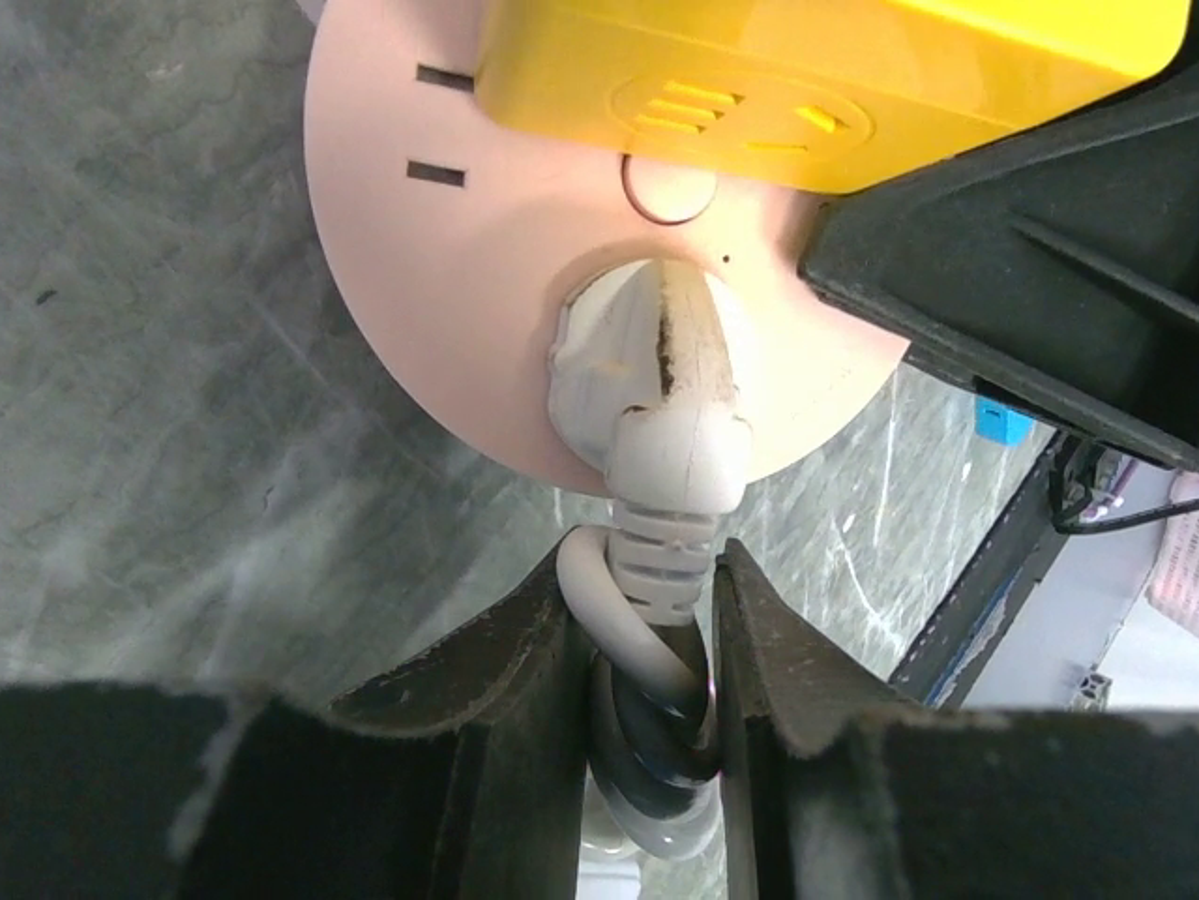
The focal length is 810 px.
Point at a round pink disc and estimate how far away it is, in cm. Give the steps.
Location: (474, 214)
Opposite edges: (463, 439), (621, 168)
Size in the image = √((621 − 463)² + (439 − 168)²) = 314 px
True size ≈ 5.0 cm
Depth = focal length × true size / size in the image = 810 × 5.0 / 314 = 12.9 cm
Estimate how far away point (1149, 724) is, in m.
0.03
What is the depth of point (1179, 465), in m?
0.15
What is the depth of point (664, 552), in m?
0.11
